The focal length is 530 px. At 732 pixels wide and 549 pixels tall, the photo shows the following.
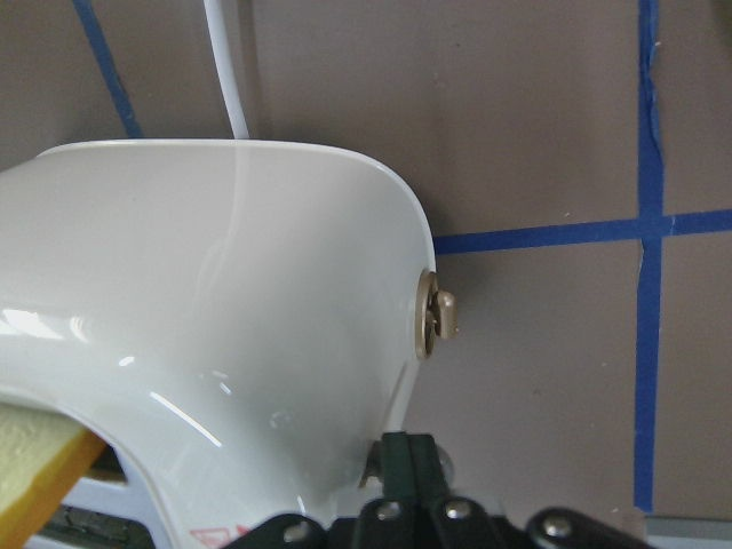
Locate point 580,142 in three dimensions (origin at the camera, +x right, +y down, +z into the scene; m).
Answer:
(0.087, -0.054, 0.222)

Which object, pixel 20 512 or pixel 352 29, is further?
pixel 352 29

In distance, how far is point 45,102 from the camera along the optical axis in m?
0.28

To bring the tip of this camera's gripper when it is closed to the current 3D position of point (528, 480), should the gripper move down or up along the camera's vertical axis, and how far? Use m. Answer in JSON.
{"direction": "down", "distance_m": 0.069}

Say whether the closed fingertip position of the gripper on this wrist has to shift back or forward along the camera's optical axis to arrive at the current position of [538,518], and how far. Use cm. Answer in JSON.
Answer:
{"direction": "back", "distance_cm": 5.1}

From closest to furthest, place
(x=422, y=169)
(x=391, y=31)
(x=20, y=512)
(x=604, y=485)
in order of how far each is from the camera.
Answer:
(x=20, y=512)
(x=391, y=31)
(x=422, y=169)
(x=604, y=485)

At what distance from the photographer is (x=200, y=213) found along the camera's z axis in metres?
0.18

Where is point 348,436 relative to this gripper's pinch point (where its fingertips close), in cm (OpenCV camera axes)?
(-1.8, -1.1, -0.4)

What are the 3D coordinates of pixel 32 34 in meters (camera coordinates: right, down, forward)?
(-0.173, -0.120, 0.267)

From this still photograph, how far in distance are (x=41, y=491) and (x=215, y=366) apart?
0.209ft

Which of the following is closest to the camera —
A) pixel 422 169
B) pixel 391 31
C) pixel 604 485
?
pixel 391 31

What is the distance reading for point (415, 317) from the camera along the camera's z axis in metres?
0.21

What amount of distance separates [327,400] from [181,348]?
1.71 inches

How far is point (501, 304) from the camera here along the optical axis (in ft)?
0.88

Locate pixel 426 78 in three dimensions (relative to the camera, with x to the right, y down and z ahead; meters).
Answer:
(0.023, -0.082, 0.226)

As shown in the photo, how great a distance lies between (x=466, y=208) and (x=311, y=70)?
0.10 meters

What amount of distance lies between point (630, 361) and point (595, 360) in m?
0.02

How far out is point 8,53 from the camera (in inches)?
10.86

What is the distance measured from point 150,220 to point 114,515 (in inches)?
3.67

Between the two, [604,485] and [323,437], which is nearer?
[323,437]

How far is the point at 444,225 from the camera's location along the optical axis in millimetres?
257

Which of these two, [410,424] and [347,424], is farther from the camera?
[410,424]

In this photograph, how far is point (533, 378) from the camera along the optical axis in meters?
0.29

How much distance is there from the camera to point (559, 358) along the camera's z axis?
27.5 centimetres

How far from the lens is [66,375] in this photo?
12.9 cm

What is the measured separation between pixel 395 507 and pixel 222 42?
8.14 inches

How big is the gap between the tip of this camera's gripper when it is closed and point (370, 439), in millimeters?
15
